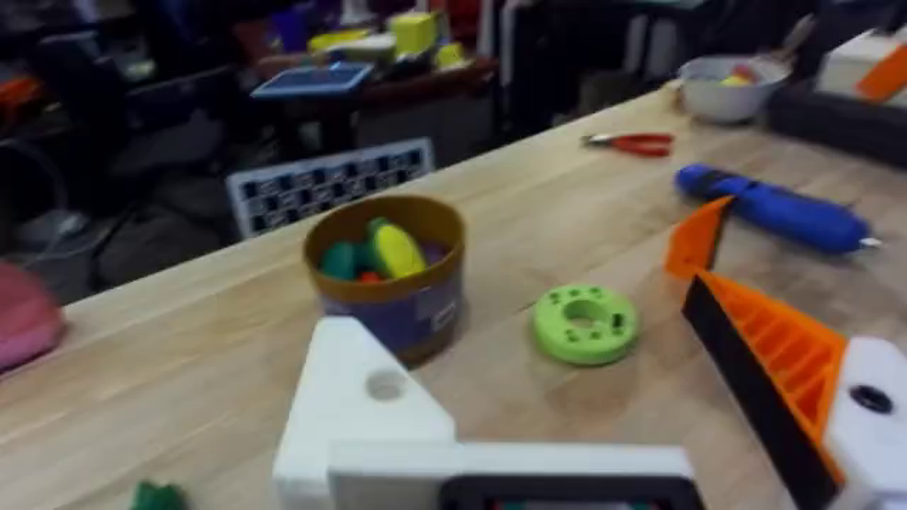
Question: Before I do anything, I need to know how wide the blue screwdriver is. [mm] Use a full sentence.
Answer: The real width of the blue screwdriver is roughly 48 millimetres.

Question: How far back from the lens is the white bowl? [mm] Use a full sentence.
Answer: Relative to the camera, the white bowl sits at a depth of 767 millimetres.

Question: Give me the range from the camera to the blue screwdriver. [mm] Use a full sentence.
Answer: The blue screwdriver appears at a camera distance of 547 millimetres.

